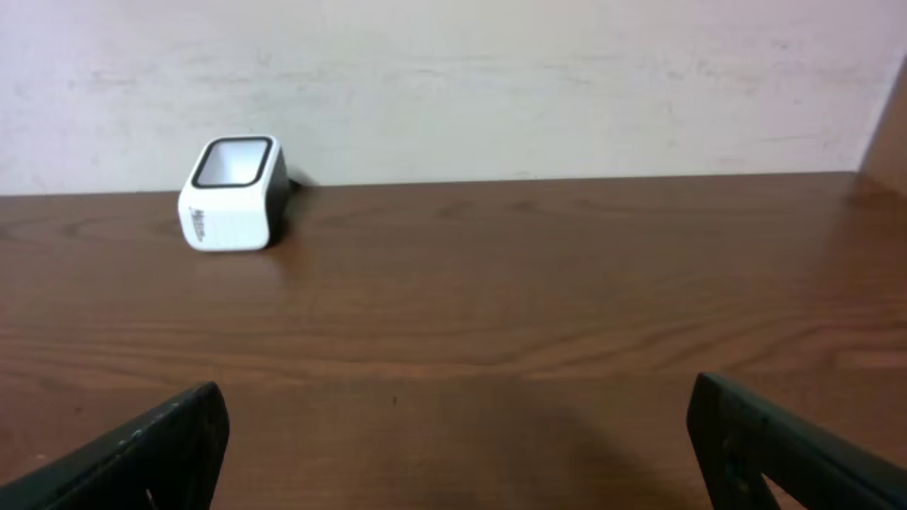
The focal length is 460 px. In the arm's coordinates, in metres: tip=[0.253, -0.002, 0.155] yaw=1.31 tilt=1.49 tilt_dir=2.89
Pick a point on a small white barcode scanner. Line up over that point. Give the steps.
Small white barcode scanner: at (234, 193)
Going straight down, the gripper lands: below the picture
Offset right in the picture ≈ -0.216 m
Offset up in the picture ≈ 0.347 m
Picture right, in the arm's axes = (cos(yaw), sin(yaw)) = (cos(1.31), sin(1.31)) = (0.258, 0.966)
Picture up, in the arm's axes = (-sin(yaw), cos(yaw)) = (-0.966, 0.258)
Move = offset right × picture right + offset up × picture up = -0.216 × (0.258, 0.966) + 0.347 × (-0.966, 0.258) = (-0.391, -0.119) m
Goal = tip + move = (0.253, -0.002) + (-0.391, -0.119) = (-0.138, -0.121) m
Distance to move = √((-0.391)² + (-0.119)²) = 0.409 m
Already lined up (within 0.02 m)? 0.409 ≥ 0.02, so no
